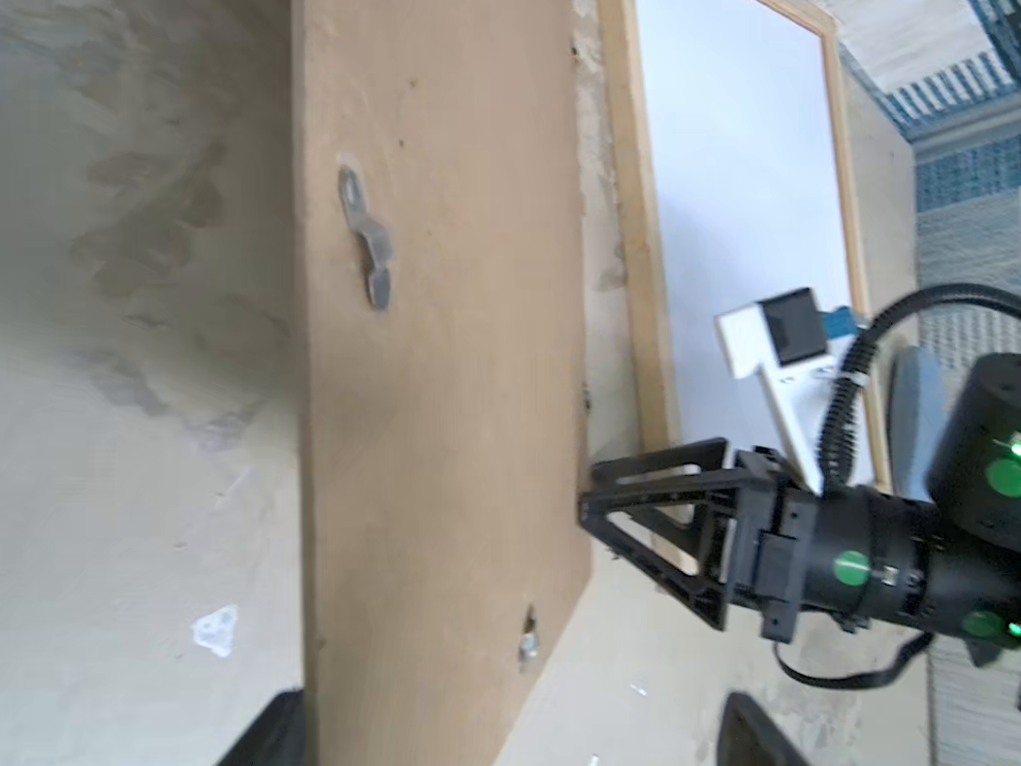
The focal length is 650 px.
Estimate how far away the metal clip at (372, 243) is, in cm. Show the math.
Actual size ≈ 2.2 cm
Edge pixels: (351, 169), (389, 301)
Size in pixels = √((389 − 351)² + (301 − 169)²) = 137 px
Depth = focal length × actual size / size in pixels = 650 × 2.2 / 137 = 10.4 cm
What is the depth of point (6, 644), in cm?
20.6
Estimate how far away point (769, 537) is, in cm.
28.3
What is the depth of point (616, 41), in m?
0.43
